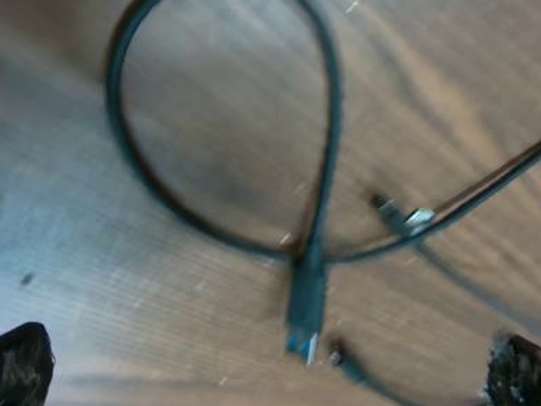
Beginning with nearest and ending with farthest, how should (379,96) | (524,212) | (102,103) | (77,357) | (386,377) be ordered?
(102,103) < (379,96) < (77,357) < (524,212) < (386,377)

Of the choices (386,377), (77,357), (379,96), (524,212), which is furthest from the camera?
(386,377)

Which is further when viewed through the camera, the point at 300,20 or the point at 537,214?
the point at 537,214

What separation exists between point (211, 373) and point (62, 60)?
0.477 ft

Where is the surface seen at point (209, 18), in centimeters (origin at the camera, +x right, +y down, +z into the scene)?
(-1.8, -5.5, 13.3)

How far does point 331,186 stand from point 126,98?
81 millimetres

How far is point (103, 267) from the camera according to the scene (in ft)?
0.541

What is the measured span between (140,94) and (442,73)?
10.7 centimetres

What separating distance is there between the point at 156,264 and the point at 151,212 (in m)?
0.023

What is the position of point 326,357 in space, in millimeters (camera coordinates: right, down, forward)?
(28, 76, 224)

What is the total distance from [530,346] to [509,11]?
0.415 ft

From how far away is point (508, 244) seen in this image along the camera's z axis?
221 millimetres

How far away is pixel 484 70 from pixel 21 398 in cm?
17.4

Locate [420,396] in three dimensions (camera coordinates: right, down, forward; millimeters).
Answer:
(88, 113, 266)

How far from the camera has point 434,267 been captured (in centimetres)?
21.4

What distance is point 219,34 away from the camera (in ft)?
0.446

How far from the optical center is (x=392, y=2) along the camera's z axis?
0.476 feet

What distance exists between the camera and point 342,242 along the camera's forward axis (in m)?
0.190

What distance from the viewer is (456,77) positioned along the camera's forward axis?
16.6cm

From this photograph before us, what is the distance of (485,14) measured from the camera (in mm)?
156

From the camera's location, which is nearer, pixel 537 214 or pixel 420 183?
pixel 420 183

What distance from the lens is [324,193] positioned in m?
0.175

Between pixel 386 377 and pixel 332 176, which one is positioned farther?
pixel 386 377
